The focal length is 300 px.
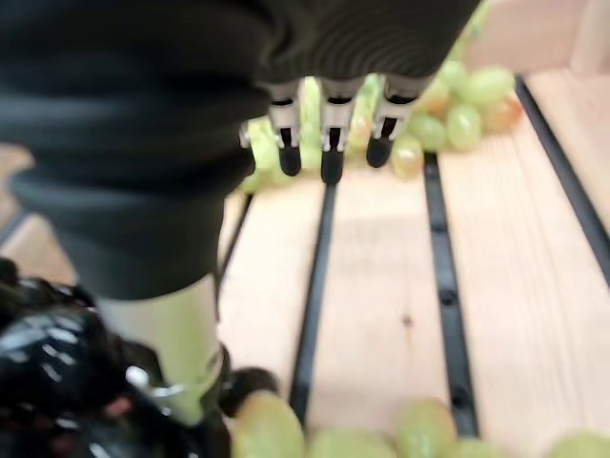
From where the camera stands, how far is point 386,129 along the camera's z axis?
5.31 inches

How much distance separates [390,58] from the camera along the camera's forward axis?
7.1 centimetres

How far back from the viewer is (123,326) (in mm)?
70

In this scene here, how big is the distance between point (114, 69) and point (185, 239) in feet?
0.099

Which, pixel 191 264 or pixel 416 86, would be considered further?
pixel 416 86

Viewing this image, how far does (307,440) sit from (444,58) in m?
0.155

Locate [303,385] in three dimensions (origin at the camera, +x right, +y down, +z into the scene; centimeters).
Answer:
(0.6, 7.5, 16.3)

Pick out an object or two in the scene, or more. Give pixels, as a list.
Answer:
- black grapes [49, 372]

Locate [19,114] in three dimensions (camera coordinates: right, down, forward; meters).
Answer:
(-0.039, -0.019, 0.043)

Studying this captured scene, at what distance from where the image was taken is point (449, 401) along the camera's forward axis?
0.471 ft

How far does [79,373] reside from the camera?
0.093 metres

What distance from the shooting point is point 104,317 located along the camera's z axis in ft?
0.236

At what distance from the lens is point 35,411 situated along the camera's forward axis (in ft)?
0.297

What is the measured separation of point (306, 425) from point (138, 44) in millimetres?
162

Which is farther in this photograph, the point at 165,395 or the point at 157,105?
the point at 165,395

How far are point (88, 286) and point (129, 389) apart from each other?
0.163 feet

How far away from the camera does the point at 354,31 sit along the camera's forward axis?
6.1cm
